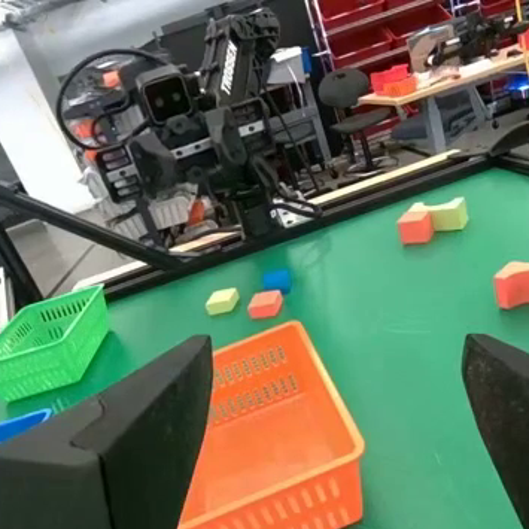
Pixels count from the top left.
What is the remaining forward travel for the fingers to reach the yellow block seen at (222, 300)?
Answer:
Approximately 40.0 centimetres
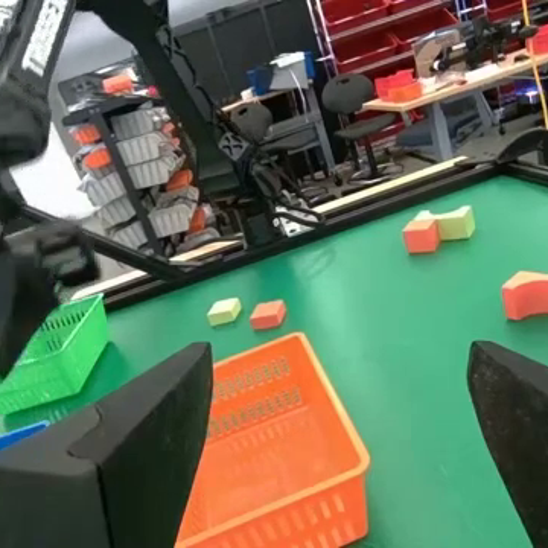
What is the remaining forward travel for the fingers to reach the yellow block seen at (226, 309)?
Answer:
Approximately 39.8 centimetres
